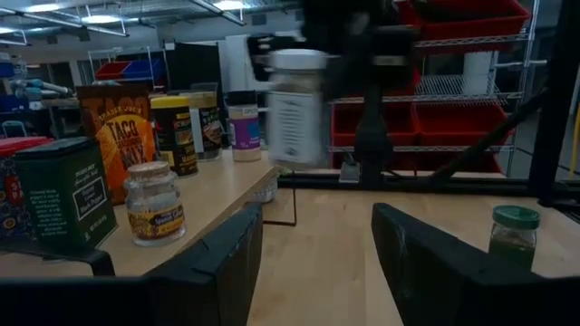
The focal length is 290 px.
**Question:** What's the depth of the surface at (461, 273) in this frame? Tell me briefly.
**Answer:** The depth of the surface at (461, 273) is 6.0 cm.

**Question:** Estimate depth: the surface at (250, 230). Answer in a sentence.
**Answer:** From the viewpoint of this photo, the surface at (250, 230) is 8.3 cm away.

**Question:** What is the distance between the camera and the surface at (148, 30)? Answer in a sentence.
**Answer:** The surface at (148, 30) lies at roughly 489.0 cm from the camera.

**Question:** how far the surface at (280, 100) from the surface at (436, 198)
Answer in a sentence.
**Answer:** distance from the surface at (280, 100) to the surface at (436, 198) is roughly 53.0 cm

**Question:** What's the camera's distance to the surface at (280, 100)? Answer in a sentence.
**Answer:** From where the picture was taken, the surface at (280, 100) is about 25.8 cm away.

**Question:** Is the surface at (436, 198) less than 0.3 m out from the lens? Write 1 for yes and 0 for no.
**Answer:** 0

